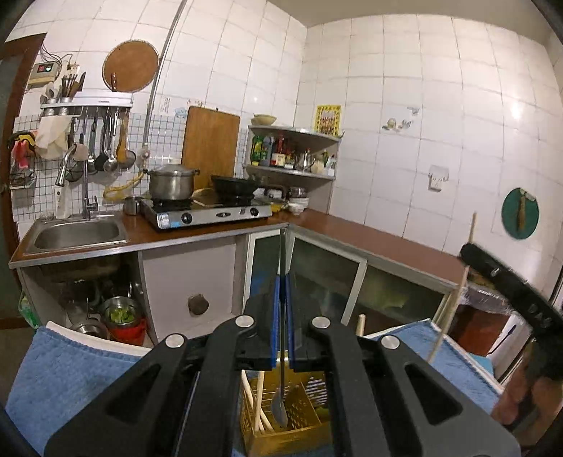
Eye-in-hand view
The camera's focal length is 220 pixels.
(1) does the camera sit more than 29 cm from the surface at (111, 242)
Solution: yes
(2) Checking: how far is the surface at (217, 84) from my camera right now?
Solution: 130.2 cm.
(3) What's the distance to the surface at (343, 391) from the camera position?
Solution: The depth is 4.7 cm.
